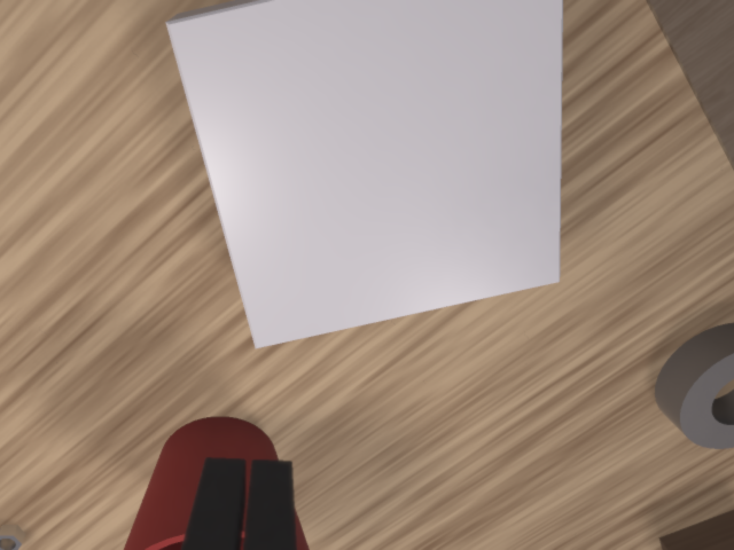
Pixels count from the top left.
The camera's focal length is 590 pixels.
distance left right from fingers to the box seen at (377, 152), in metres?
Taken left-right from the claw, the box seen at (377, 152) is located 0.033 m right.

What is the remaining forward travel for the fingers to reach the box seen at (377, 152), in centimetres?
The forward distance from the fingertips along the gripper's axis to the box seen at (377, 152) is 10.4 cm.

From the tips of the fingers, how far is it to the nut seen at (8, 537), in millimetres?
The distance separating the nut seen at (8, 537) from the fingertips is 249 mm.

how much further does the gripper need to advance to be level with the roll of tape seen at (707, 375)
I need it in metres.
In the gripper's forward direction, the gap from the tips to the roll of tape seen at (707, 375) measures 0.144 m.

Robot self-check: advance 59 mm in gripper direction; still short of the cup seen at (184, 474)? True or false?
True

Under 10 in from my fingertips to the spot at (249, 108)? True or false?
True

